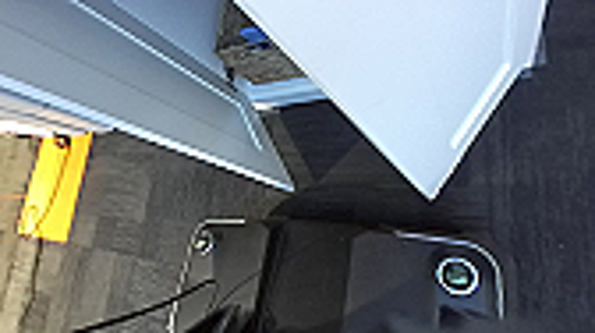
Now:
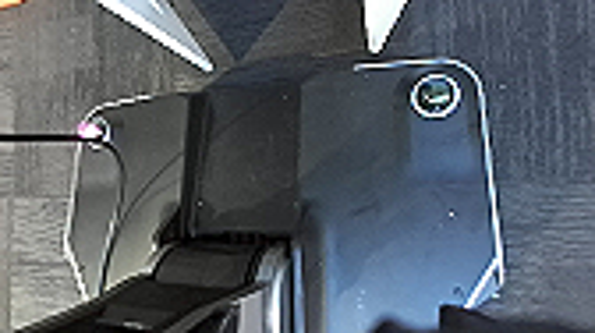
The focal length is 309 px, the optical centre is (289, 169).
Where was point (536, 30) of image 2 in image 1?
out of view
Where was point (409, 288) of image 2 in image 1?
out of view
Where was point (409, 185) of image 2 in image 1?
out of view
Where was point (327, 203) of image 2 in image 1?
out of view
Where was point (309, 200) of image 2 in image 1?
out of view
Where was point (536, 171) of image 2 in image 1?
out of view
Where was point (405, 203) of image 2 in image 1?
out of view
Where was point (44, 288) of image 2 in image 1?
out of view
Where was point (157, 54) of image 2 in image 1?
hidden
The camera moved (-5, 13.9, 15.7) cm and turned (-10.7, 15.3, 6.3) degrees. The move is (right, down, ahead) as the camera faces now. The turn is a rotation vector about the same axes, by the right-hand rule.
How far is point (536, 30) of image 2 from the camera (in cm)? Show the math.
Match in image 1: out of view, so can't triangulate
Depth by eye ≈ 60.4 cm
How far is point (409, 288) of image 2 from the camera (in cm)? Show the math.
Match in image 1: out of view, so can't triangulate
Depth by eye ≈ 37.3 cm
